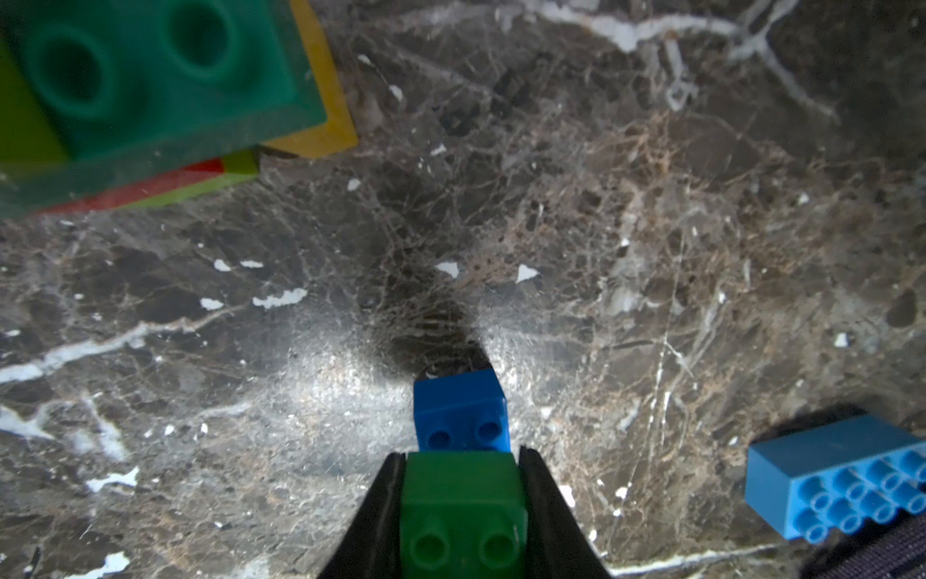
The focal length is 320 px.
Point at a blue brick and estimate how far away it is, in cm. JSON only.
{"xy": [461, 411], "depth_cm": 10.7}
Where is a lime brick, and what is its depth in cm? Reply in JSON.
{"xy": [239, 163], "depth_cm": 9.1}
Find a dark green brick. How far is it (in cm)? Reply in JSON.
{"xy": [165, 75], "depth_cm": 4.3}
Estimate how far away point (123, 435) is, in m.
0.117
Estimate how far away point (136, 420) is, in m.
0.116
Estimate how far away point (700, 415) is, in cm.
14.5
